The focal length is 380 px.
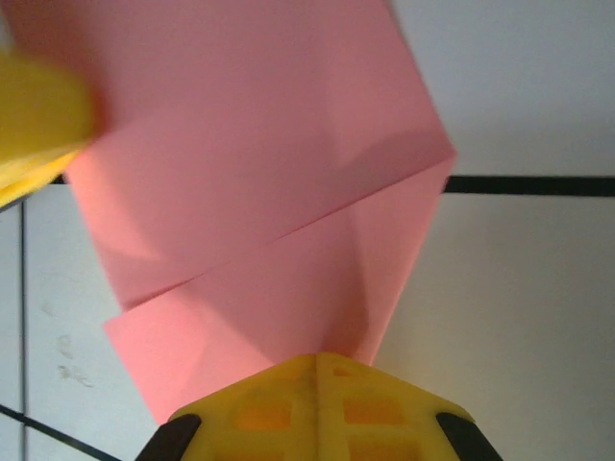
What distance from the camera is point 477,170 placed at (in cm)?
8.0

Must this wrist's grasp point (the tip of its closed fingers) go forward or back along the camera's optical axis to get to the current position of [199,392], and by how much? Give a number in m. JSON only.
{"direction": "forward", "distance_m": 0.022}

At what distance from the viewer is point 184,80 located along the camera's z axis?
0.107 metres

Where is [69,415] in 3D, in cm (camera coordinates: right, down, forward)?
(-9.2, 7.0, 14.5)

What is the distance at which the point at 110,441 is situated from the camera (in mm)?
135

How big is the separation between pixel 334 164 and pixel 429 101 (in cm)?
2.5

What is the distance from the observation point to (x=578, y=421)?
74 mm

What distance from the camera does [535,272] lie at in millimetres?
76

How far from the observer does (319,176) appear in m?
0.095

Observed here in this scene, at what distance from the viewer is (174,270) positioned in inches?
4.53

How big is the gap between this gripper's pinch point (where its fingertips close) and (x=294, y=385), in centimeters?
2.0

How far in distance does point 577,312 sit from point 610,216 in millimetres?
19

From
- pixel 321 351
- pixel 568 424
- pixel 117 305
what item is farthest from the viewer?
pixel 117 305

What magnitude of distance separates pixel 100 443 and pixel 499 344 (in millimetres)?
140

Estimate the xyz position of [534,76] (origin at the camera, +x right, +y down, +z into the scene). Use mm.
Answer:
(45, -31, 75)

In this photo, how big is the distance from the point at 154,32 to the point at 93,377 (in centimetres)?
12.0

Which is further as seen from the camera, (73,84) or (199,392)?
(199,392)

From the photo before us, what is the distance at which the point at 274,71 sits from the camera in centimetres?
9.8

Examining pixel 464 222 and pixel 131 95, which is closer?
pixel 464 222

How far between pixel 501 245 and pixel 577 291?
0.016m

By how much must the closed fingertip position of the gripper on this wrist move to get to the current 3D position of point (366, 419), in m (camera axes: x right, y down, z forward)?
(0.009, 0.001, -0.021)

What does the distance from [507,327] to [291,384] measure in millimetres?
46

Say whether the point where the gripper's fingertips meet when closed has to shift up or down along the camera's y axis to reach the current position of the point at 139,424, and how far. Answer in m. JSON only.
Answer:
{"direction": "down", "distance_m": 0.031}

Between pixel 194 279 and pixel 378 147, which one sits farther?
pixel 194 279

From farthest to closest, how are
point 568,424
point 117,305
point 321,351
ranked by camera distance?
point 117,305
point 321,351
point 568,424

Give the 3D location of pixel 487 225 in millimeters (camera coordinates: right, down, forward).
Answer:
(38, -2, 80)

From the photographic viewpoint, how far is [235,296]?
0.107 meters
